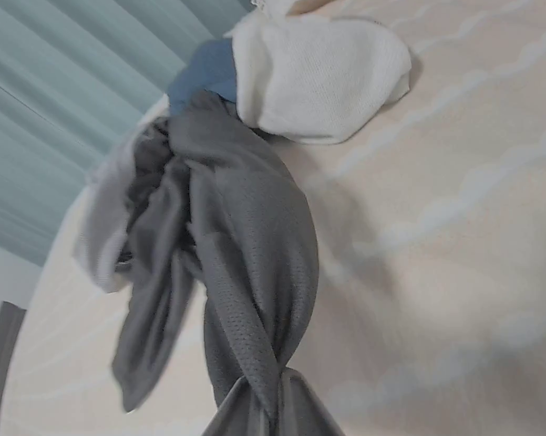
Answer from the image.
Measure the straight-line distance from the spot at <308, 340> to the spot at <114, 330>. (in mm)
approx 284 mm
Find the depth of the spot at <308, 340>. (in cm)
Approximately 15.0 cm.
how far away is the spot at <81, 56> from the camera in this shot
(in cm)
I'd say 109.4 cm.
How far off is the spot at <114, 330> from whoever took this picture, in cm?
30.4 cm, roughly.
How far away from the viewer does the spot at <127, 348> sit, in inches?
Depth: 9.0 in.
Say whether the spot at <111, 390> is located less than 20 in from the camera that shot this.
yes
